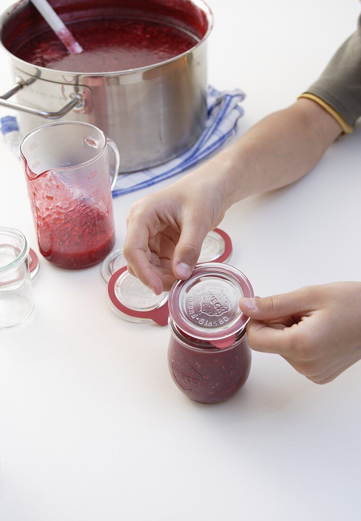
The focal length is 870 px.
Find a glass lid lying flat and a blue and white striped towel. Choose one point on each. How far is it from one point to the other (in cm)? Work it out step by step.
Glass lid lying flat: pixel (136, 299), depth ≈ 78.1 cm
Blue and white striped towel: pixel (200, 150), depth ≈ 94.8 cm
Difference in the image plane ≈ 16.7 cm
Depth difference = 94.8 − 78.1 = 16.7 cm
Distance = √(difference in the image plane² + depth difference²) = √(16.7² + 16.7²) = 23.6 cm
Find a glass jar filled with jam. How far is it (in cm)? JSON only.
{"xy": [209, 333], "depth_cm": 64.9}
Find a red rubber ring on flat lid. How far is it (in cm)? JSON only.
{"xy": [151, 314], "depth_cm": 76.8}
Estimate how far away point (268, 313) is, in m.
0.65
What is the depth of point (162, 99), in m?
0.88
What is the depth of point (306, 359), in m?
0.65
